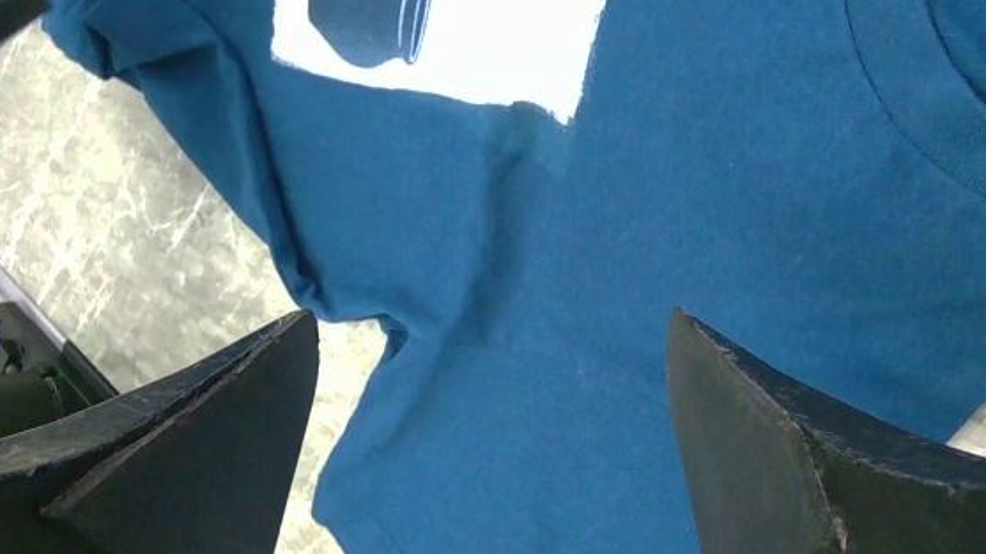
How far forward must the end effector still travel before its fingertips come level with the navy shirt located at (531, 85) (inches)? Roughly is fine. 6 inches
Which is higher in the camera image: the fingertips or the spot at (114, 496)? the fingertips
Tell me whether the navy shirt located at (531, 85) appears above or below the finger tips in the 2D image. above
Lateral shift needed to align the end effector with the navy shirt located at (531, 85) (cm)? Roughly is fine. right: 1 centimetre
